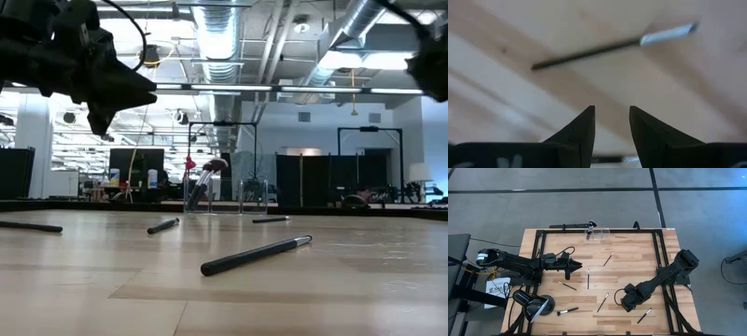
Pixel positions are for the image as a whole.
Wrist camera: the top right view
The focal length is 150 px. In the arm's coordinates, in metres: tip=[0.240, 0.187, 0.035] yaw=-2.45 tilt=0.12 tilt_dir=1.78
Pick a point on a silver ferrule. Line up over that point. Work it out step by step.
Silver ferrule: pixel (664, 35)
Where the gripper would land: (611, 81)
Offset right in the image ≈ 0.045 m
Offset up in the image ≈ 0.045 m
Image right, in the arm's axes = (cos(yaw), sin(yaw)) = (cos(-2.45), sin(-2.45)) = (-0.770, -0.638)
Image up, in the arm's axes = (-sin(yaw), cos(yaw)) = (0.638, -0.770)
Move = offset right × image right + offset up × image up = 0.045 × (-0.770, -0.638) + 0.045 × (0.638, -0.770) = (-0.006, -0.063) m
Target = tip + move = (0.240, 0.187) + (-0.006, -0.063) = (0.234, 0.124) m
Distance to move = √((-0.006)² + (-0.063)²) = 0.063 m
Already lined up (within 0.02 m)? 0.063 ≥ 0.02, so no
